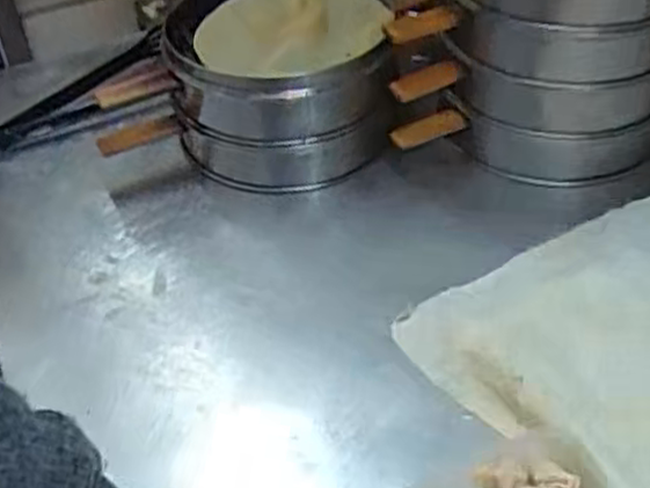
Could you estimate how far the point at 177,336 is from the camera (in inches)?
27.80

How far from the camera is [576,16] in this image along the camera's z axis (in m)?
0.688

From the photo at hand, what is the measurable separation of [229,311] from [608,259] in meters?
0.331

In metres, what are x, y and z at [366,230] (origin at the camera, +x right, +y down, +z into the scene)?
(0.040, -0.014, 0.802)

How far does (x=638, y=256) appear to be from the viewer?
2.336ft

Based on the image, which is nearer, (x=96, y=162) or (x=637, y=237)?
(x=637, y=237)

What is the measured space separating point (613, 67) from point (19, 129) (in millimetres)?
634

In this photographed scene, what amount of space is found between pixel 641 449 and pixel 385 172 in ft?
1.235

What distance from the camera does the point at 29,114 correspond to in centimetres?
96.6

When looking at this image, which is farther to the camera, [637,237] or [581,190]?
[581,190]

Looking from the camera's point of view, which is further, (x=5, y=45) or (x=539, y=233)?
(x=5, y=45)

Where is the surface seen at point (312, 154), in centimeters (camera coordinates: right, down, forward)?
(-1.2, -8.7, 80.4)

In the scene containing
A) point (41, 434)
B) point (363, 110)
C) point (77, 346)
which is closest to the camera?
point (41, 434)

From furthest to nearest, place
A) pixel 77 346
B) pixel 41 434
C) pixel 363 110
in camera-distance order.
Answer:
pixel 363 110 > pixel 77 346 > pixel 41 434

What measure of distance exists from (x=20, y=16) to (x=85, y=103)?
35.99 inches

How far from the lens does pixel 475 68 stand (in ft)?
2.539

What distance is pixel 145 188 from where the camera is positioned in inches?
33.05

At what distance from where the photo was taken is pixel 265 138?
2.611 feet

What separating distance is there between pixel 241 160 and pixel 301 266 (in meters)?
0.128

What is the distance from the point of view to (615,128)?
783 mm

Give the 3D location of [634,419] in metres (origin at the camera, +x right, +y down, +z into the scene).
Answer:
(0.217, 0.122, 0.584)

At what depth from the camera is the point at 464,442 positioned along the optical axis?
608 millimetres

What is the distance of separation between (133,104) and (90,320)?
0.267 meters
